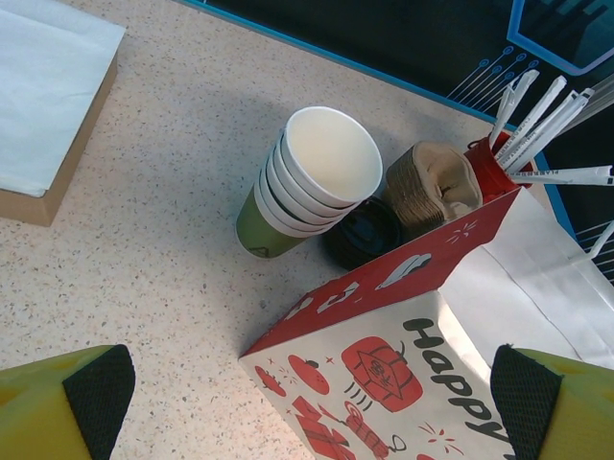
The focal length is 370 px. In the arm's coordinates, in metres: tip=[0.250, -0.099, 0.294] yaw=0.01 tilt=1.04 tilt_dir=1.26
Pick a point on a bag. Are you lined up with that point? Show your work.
Bag: at (374, 368)
Where the gripper would land if lowered vertically: (153, 405)
Gap right in the picture ~ 0.087 m
Gap up in the picture ~ 0.016 m
Picture right, in the arm's axes = (cos(yaw), sin(yaw)) = (cos(0.01), sin(0.01)) = (1.000, 0.010)
Picture up, in the arm's axes = (-sin(yaw), cos(yaw)) = (-0.010, 1.000)
Move = gap right * picture right + gap up * picture up = 0.087 * (1.000, 0.010) + 0.016 * (-0.010, 1.000) = (0.087, 0.017) m
Goal = tip + move = (0.250, -0.099) + (0.087, 0.017) = (0.337, -0.082) m
Length of the move = sqrt(0.087**2 + 0.017**2) = 0.089 m
Lined up (within 0.02 m)? 0.089 >= 0.02, so no
